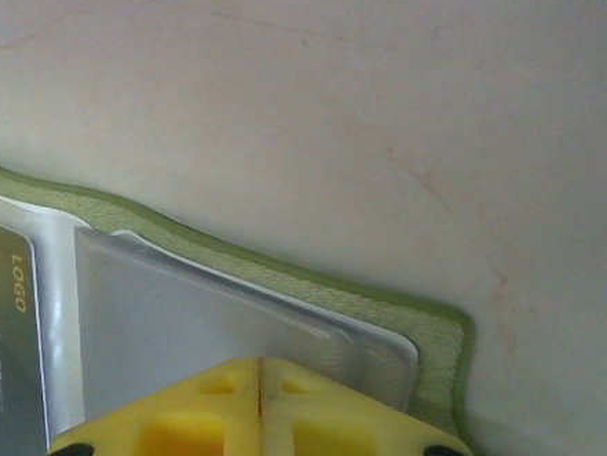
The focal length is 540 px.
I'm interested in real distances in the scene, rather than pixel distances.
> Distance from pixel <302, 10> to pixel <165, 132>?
Approx. 3.8 cm
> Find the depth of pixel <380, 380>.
Approx. 9.6 cm
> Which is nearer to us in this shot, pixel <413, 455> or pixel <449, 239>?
Pixel <413, 455>
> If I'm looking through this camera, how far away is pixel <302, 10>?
Approx. 8.4 cm
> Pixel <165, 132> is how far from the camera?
Approx. 10.5 cm
